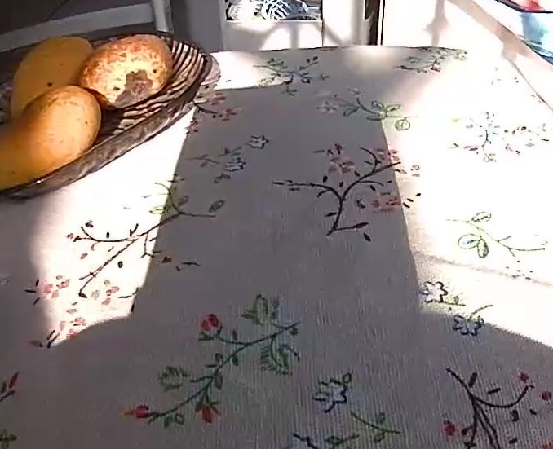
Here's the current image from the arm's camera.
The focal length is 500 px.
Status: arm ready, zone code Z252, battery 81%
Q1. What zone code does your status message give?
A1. The zone code is Z252.

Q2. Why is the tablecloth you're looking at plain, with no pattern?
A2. It isn't plain; it has a floral pattern.

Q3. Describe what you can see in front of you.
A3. I see a table covered with a pale cloth printed with flowers, leaves and branches. A dark brown basket holding yellow-orange fruit sits at the upper left. Bright light falls across the table, and a large shadow covers the middle and the near part of it.

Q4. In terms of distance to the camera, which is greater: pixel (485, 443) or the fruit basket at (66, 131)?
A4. fruit basket at (66, 131)

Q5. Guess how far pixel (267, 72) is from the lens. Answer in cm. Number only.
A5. 25.8

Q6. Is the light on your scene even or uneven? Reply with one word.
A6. Uneven

